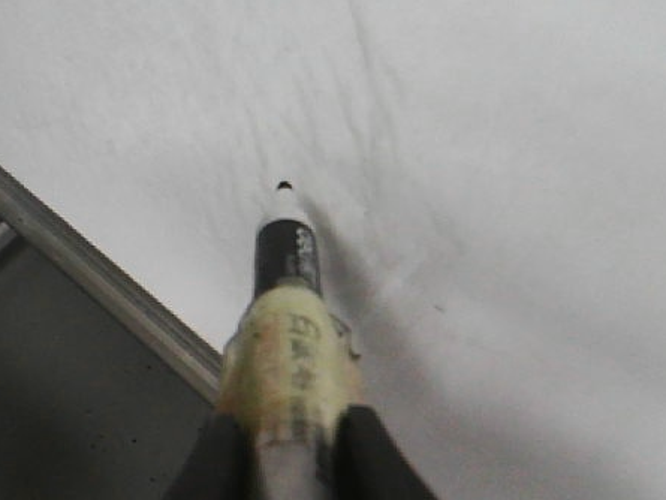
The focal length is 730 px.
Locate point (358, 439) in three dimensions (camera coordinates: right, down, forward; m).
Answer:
(0.003, 0.026, 0.100)

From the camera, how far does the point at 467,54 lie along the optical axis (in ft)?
0.590

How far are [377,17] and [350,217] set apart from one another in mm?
55

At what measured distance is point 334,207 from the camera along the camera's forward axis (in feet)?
0.702

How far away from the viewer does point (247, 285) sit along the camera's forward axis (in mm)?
242

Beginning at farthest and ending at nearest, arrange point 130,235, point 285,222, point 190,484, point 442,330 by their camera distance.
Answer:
point 130,235 → point 442,330 → point 285,222 → point 190,484

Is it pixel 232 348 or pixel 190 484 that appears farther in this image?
pixel 232 348

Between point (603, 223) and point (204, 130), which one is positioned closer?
point (603, 223)

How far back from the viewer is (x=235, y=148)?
229 millimetres

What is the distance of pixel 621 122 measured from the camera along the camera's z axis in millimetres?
165

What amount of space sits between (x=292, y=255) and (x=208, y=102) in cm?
9.7

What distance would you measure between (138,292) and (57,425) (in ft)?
3.178

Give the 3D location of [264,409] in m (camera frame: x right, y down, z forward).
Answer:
(-0.011, 0.024, 0.111)

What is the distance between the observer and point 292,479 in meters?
0.098

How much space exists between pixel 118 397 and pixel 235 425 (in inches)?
43.72

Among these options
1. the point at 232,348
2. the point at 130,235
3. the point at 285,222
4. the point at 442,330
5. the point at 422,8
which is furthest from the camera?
the point at 130,235

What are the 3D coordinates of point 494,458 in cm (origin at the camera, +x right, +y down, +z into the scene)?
(4.5, 5.8, 20.7)

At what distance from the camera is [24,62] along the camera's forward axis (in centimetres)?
27.4

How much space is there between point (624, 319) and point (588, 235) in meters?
0.021

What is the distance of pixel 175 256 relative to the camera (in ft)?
0.846

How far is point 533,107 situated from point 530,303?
0.049m

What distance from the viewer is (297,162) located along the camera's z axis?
21.7 cm

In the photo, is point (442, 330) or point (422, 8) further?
point (442, 330)
